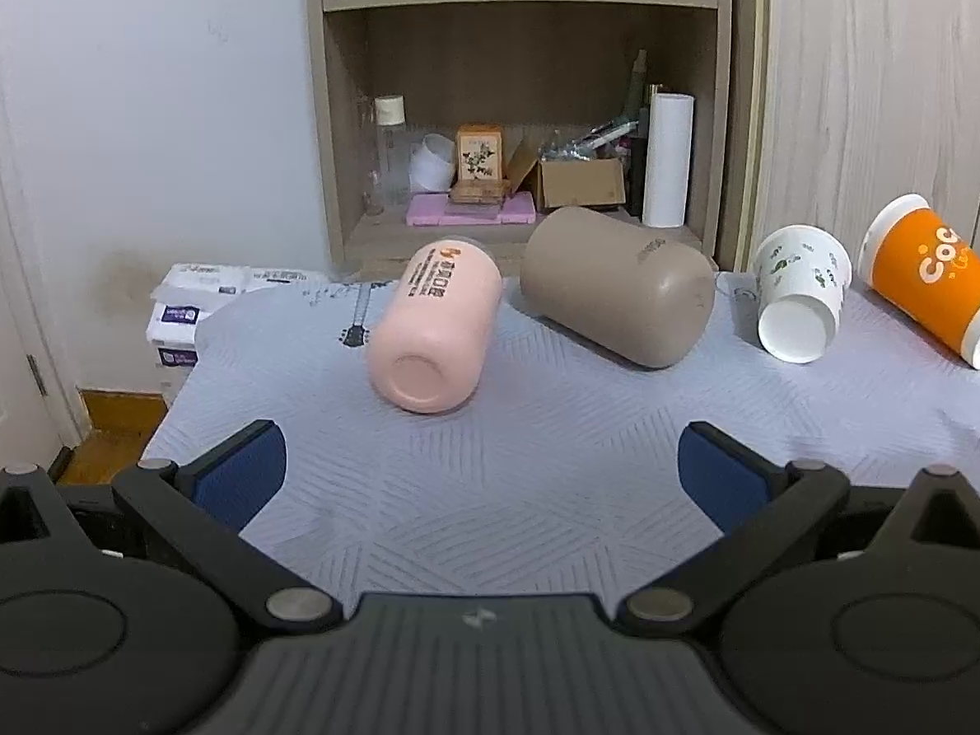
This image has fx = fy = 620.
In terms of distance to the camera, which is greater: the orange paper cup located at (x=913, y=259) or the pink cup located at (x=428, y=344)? The orange paper cup lies farther out.
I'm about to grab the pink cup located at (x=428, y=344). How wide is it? Roughly 5.6 centimetres.
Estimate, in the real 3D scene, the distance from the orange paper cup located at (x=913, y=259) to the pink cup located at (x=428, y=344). Around 35.7 centimetres, point to point.
